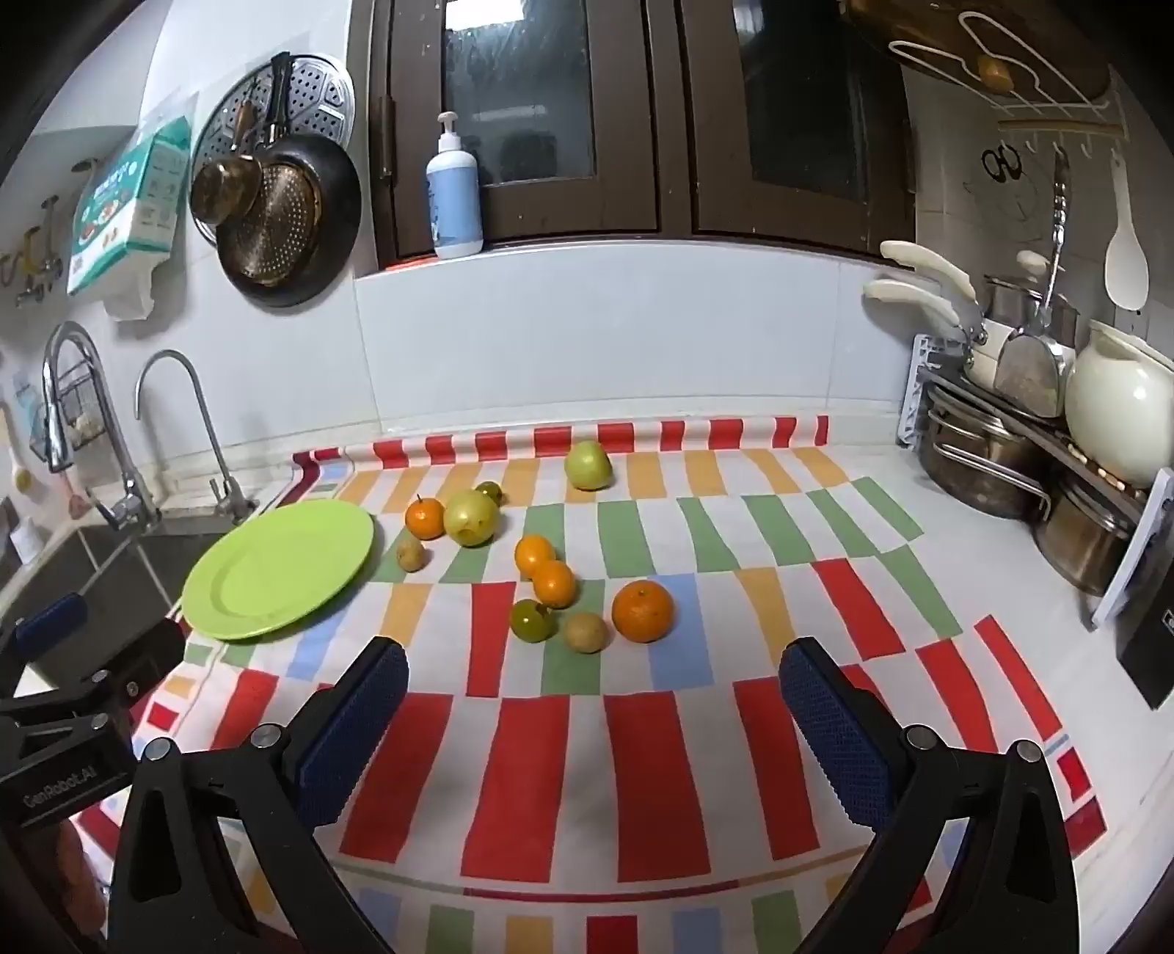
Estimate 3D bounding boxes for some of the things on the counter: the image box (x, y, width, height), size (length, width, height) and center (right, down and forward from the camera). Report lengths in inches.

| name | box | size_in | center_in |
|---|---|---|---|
| orange fruit | [611, 580, 63, 63] | [1.5, 1.0, 1.3] | [1.4, 3.6, 11.2] |
| small green fruit | [510, 599, 43, 45] | [1.1, 0.7, 0.9] | [-1.4, 3.9, 11.4] |

